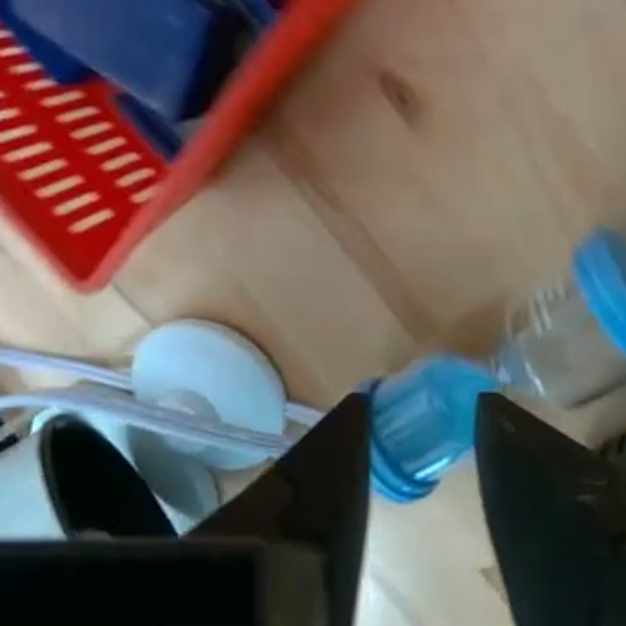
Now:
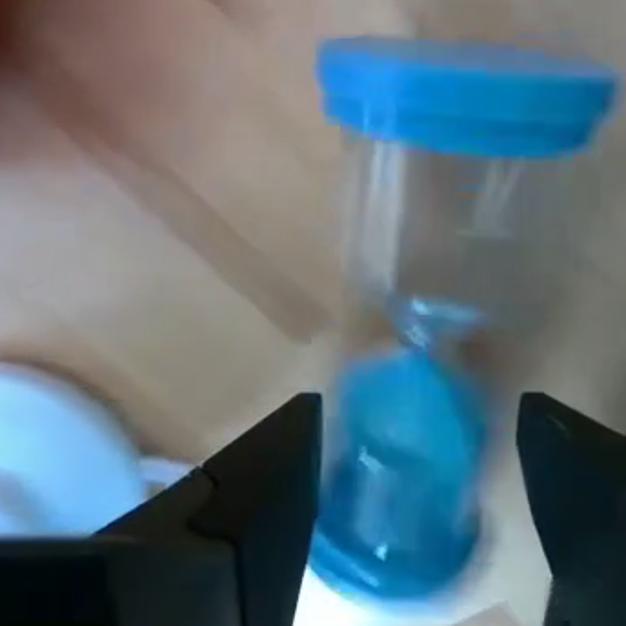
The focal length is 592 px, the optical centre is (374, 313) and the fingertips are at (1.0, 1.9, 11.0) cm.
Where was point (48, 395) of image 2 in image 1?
[232, 346]
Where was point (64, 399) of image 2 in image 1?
[242, 350]
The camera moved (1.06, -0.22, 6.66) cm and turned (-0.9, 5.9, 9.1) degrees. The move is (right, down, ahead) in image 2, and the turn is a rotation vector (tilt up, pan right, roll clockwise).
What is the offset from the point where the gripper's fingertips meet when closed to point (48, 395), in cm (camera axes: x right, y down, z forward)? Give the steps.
Match in image 1: (232, 346)
Lens distortion: small
Without the rotation = (232, 346) rotated by (0.9, -5.9, -9.1) degrees = (173, 365)
Shift in x = 173 - 48 = 125 px
Pixels from centre = 173 - 374 = -201 px
Depth = (focal length * move right - pixels from centre * move ahead) / shift = (592 * 1.06 - (-201) * 6.66) / 125 = (627.52 - (-1338.66)) / 125 = 1966.18 / 125 = 15.7 cm
Right of the camera = (x - centre x) * depth / focal length = (48 - 374) * 15.7 / 592 = -8.6 cm
Down from the camera = (y - centre y) * depth / focal length = (395 - 313) * 15.7 / 592 = 2.2 cm
Offset = (right, down, depth) - fingertips = (-8.6, 2.2, 15.7) - (1.0, 1.9, 11.0) = (-9.6, 0.3, 4.7) cm
Between the fingers? no
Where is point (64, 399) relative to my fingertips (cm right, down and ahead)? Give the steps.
Match in image 1: (242, 350)
Lens distortion: small
Without the rotation = (242, 350) rotated by (0.9, -5.9, -9.1) degrees = (184, 368)
Shift in x = 184 - 64 = 120 px
Pixels from centre = 184 - 374 = -190 px
Depth = (focal length * move right - pixels from centre * move ahead) / shift = (592 * 1.06 - (-190) * 6.66) / 120 = (627.52 - (-1265.4)) / 120 = 1892.92 / 120 = 15.8 cm
Right of the camera = (x - centre x) * depth / focal length = (64 - 374) * 15.8 / 592 = -8.3 cm
Down from the camera = (y - centre y) * depth / focal length = (399 - 313) * 15.8 / 592 = 2.3 cm
Offset = (right, down, depth) - fingertips = (-8.3, 2.3, 15.8) - (1.0, 1.9, 11.0) = (-9.3, 0.4, 4.8) cm
Between the fingers? no
